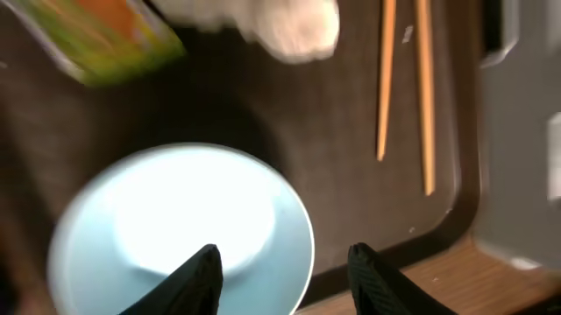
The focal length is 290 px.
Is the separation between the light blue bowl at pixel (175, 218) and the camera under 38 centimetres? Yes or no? Yes.
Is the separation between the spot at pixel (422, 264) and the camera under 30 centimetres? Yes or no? Yes.
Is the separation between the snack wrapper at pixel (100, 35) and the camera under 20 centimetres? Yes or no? Yes.
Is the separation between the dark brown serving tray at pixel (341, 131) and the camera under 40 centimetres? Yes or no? Yes.
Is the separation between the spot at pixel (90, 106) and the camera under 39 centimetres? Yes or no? Yes.
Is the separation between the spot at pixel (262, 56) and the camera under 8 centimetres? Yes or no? No.
